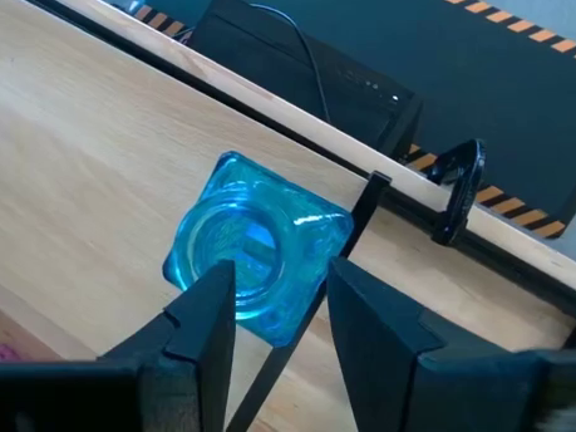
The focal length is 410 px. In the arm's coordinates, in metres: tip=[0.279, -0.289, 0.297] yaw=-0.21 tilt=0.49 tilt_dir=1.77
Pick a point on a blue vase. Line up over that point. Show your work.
Blue vase: at (259, 214)
Spot straight below the gripper: (312, 255)
Error right in the image ≈ -0.017 m
Error up in the image ≈ 0.020 m
Image right, in the arm's axes = (cos(yaw), sin(yaw)) = (cos(-0.21), sin(-0.21)) = (0.978, -0.208)
Image up, in the arm's axes = (-sin(yaw), cos(yaw)) = (0.208, 0.978)
Move = error right × image right + error up × image up = -0.017 × (0.978, -0.208) + 0.020 × (0.208, 0.978) = (-0.012, 0.023) m
Target = tip + move = (0.279, -0.289) + (-0.012, 0.023) = (0.267, -0.266) m
Distance to move = √((-0.012)² + 0.023²) = 0.026 m
Already lined up (within 0.02 m)? 0.026 ≥ 0.02, so no
